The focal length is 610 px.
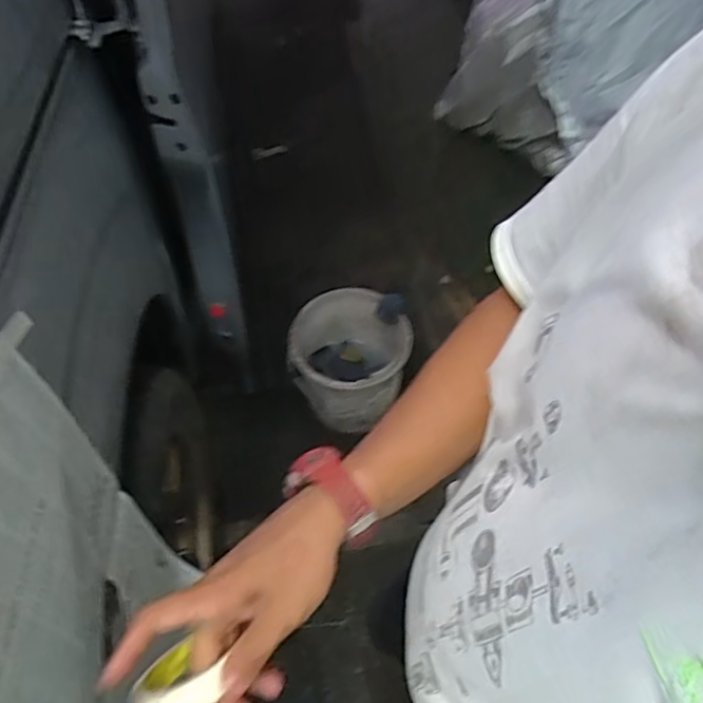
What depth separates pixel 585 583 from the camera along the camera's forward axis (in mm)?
266

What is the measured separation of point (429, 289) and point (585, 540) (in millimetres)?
1925

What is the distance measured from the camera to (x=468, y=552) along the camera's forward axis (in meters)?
0.38

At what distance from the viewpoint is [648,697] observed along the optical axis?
0.22 metres

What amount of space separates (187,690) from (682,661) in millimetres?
310

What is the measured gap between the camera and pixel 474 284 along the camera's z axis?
202.8cm

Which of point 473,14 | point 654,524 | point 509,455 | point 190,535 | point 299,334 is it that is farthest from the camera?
point 473,14

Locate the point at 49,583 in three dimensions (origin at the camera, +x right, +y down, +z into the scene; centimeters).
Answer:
(-25.9, 19.9, 52.6)

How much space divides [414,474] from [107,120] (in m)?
0.73

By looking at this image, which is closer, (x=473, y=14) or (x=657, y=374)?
(x=657, y=374)

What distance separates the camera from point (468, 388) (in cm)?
45.3

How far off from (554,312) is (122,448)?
0.87m

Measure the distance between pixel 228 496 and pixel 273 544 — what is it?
3.291 feet

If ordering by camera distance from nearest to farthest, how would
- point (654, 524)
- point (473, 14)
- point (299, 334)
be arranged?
1. point (654, 524)
2. point (299, 334)
3. point (473, 14)

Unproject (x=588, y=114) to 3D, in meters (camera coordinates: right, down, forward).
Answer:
(0.778, -0.778, 2.014)

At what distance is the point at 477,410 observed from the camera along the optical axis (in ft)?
1.50

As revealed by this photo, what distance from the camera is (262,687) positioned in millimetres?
422

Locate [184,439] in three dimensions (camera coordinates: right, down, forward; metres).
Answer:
(-0.325, 0.171, 1.190)

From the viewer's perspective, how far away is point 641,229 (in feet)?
0.94

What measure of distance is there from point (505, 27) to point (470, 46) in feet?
0.57

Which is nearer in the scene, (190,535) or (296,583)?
(296,583)

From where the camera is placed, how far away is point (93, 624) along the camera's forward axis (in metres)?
0.58

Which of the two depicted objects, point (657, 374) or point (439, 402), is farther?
point (439, 402)
